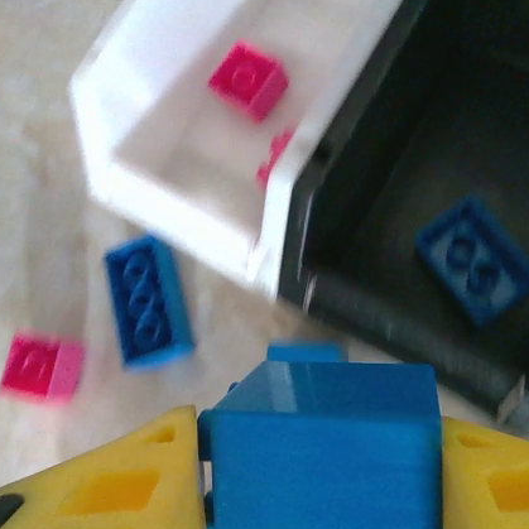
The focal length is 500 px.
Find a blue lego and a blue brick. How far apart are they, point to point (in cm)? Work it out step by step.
Blue lego: at (321, 433), depth ~ 8.1 cm
Blue brick: at (476, 260), depth ~ 21.7 cm
Offset in the image plane ~ 7.6 cm
Depth offset = 21.7 - 8.1 = 13.6 cm
Total distance = sqrt(offset in the image plane**2 + depth offset**2) = sqrt(7.6**2 + 13.6**2) = 15.6 cm
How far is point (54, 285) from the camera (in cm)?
29.3
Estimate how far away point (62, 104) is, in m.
0.326
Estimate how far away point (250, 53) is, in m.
0.270
